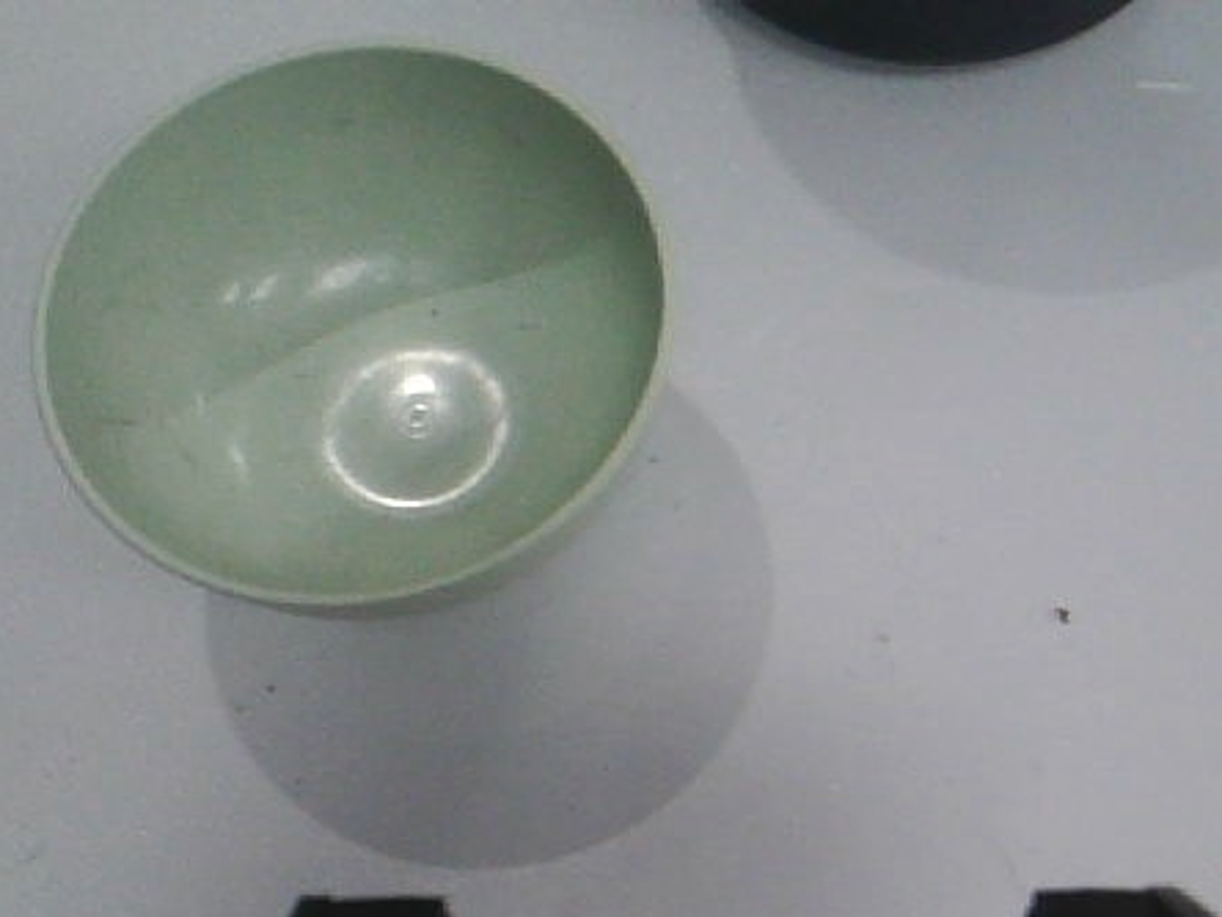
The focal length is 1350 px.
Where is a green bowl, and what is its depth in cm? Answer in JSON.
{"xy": [353, 304], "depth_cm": 35.4}
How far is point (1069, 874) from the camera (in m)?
0.303
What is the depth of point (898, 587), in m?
0.325
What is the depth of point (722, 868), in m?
0.305
